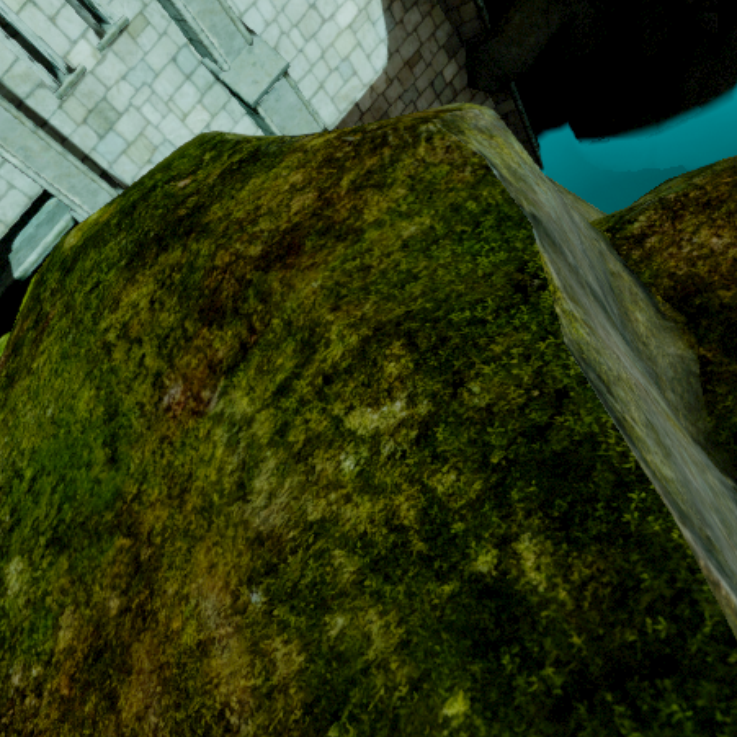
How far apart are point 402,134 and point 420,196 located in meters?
0.33

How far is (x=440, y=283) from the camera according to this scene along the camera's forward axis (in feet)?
4.21

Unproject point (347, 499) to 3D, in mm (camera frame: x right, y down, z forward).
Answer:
(-45, 272, 1083)

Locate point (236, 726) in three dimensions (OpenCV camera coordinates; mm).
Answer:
(-260, 702, 1013)

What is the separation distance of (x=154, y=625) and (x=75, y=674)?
29 cm

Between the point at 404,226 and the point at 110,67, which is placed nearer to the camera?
the point at 404,226

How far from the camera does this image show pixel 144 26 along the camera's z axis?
752cm

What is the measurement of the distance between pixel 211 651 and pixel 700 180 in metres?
2.82

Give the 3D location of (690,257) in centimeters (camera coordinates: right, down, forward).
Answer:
(134, -46, 222)

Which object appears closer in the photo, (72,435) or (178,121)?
(72,435)

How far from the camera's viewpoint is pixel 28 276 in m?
8.12

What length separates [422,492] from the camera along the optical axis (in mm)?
1004

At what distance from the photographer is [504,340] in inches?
44.3

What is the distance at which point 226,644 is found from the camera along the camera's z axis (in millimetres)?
1108

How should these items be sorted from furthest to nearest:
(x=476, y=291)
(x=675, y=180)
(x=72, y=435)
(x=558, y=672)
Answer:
(x=675, y=180) → (x=72, y=435) → (x=476, y=291) → (x=558, y=672)

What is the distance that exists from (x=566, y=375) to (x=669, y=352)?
1128mm

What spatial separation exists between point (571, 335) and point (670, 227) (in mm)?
1611

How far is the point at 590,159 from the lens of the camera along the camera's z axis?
13.7 meters

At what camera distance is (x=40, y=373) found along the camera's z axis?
2.04 m

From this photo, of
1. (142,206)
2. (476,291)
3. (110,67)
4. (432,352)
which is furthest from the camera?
(110,67)

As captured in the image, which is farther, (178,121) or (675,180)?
(178,121)

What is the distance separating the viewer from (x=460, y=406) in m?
1.05

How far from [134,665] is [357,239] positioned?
48.0 inches
